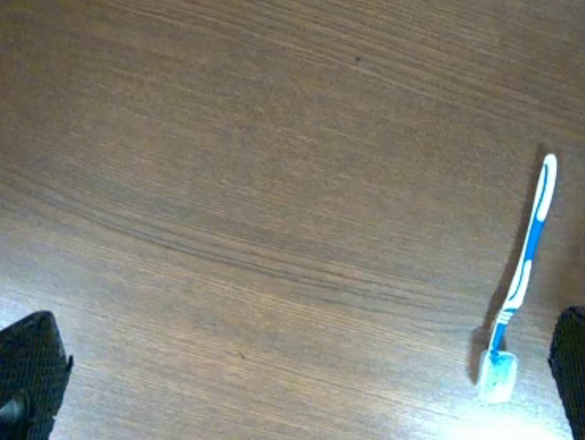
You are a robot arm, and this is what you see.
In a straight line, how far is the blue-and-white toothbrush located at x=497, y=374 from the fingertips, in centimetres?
About 35.1 centimetres.

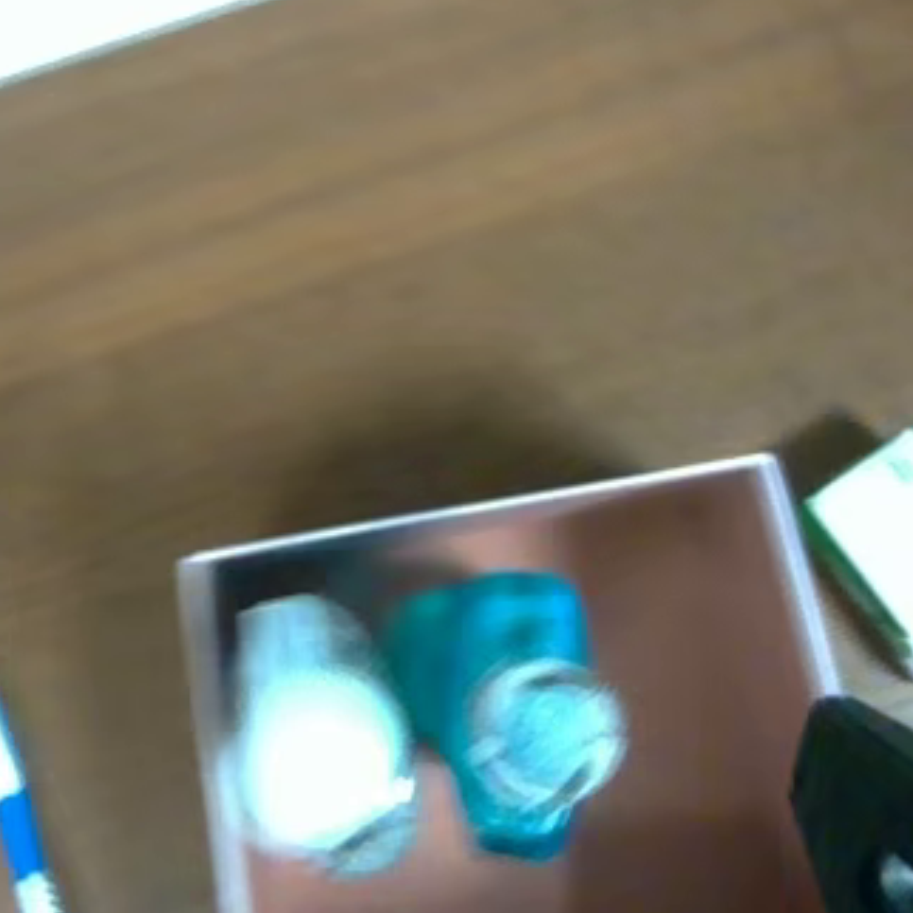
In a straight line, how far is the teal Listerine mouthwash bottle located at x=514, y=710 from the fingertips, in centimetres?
About 12.6 centimetres.

